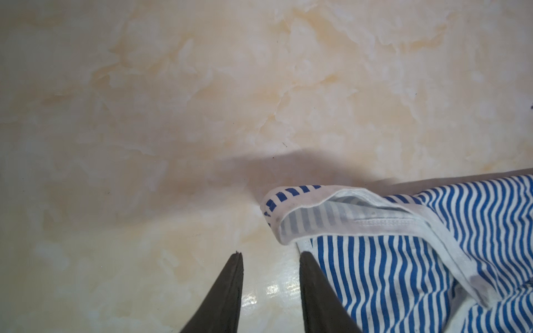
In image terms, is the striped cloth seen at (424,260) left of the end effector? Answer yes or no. no
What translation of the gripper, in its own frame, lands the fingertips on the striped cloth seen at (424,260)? right: 14.3 cm, then down: 6.4 cm, then forward: 5.0 cm
